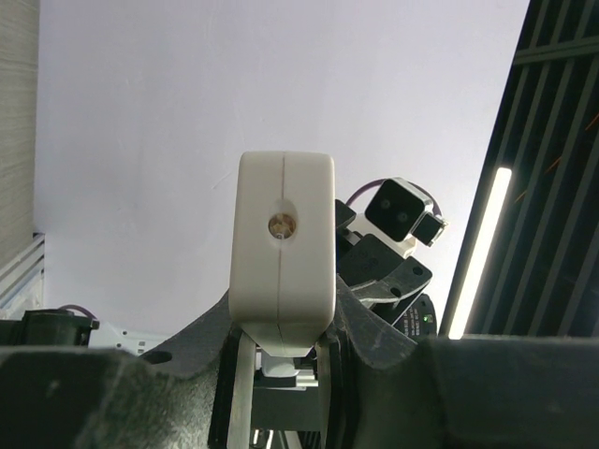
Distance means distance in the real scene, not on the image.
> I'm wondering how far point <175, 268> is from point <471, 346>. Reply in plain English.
My estimate is 858 mm.
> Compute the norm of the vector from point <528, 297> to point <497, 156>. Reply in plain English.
About 879 mm.
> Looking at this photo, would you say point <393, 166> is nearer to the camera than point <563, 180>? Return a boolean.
True
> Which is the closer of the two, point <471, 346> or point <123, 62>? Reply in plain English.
Point <471, 346> is closest.
